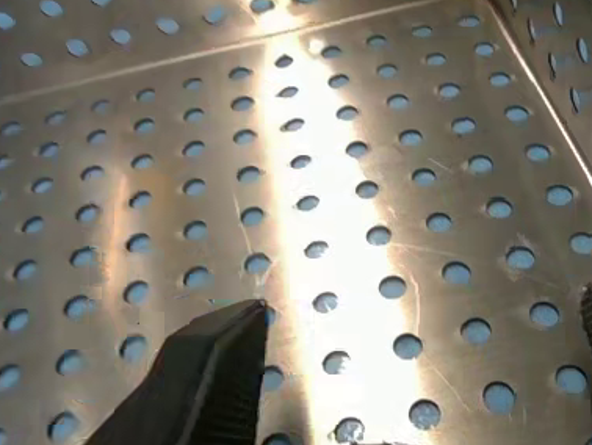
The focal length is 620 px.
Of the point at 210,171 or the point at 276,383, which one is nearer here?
the point at 276,383

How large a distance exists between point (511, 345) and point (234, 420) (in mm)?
66

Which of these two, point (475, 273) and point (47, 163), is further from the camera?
point (47, 163)

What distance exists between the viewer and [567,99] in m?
0.151

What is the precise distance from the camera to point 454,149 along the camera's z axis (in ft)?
0.523

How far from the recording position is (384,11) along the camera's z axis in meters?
0.203

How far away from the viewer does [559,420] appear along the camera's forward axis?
0.376 ft

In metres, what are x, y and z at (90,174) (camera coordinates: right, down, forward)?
(-0.059, -0.014, 0.187)

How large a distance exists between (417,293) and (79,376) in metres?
0.079

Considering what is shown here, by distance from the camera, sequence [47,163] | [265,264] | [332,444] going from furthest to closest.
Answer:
1. [47,163]
2. [265,264]
3. [332,444]

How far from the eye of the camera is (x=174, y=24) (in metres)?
0.202

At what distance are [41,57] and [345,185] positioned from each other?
0.112m

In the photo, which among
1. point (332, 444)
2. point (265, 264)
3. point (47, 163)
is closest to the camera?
point (332, 444)

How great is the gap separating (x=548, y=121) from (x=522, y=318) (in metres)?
0.060

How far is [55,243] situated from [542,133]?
0.133 m

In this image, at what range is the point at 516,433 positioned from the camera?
11.5 centimetres

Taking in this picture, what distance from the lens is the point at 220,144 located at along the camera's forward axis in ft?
0.598

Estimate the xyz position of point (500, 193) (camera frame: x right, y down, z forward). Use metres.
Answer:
(0.050, -0.007, 0.148)

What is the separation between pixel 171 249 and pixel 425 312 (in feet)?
0.221

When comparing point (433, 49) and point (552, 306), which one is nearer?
point (552, 306)

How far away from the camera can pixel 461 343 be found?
0.424 feet

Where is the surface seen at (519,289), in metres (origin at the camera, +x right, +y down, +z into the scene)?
(0.050, 0.015, 0.133)

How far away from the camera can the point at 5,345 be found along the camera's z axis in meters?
0.155
